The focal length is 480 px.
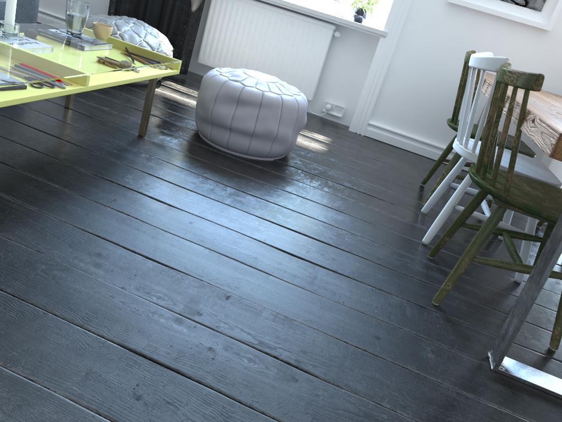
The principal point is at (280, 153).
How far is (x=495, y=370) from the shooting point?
1405 millimetres

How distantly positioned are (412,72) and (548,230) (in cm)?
189

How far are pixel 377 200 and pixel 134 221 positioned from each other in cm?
129

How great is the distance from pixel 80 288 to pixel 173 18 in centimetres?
287

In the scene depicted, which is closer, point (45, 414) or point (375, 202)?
point (45, 414)

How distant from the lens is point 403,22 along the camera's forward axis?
3.40 m

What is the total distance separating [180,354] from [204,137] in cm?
157

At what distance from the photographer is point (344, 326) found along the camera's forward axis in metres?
1.41

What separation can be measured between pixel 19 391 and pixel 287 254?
0.95 meters

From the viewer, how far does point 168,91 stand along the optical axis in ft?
10.7

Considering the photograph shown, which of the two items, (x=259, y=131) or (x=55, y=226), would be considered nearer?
(x=55, y=226)

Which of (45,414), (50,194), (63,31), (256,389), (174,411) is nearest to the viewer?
(45,414)

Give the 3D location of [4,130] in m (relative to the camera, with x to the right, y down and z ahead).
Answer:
(-1.14, -0.09, 1.99)

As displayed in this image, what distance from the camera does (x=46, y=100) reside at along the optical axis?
2449 mm

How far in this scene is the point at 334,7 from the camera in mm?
3981

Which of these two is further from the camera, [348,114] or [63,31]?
[63,31]

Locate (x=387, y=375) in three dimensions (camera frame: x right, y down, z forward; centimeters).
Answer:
(28, 58, 127)

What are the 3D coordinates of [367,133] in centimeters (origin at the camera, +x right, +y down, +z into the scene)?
(65, -15, 366)

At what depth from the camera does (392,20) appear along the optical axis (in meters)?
3.41

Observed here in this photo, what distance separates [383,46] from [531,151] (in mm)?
1392

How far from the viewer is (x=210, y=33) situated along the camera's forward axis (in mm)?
3836

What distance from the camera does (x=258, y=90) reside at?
7.90 ft

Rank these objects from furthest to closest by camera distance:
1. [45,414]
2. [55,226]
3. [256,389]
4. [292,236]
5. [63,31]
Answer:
1. [63,31]
2. [292,236]
3. [55,226]
4. [256,389]
5. [45,414]
